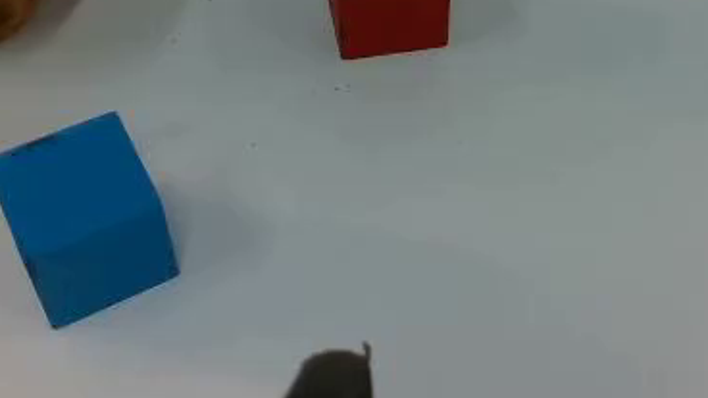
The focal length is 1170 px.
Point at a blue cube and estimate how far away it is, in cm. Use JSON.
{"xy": [74, 189], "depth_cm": 41.5}
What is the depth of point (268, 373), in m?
0.424
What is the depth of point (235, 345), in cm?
43.1
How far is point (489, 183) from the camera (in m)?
0.479
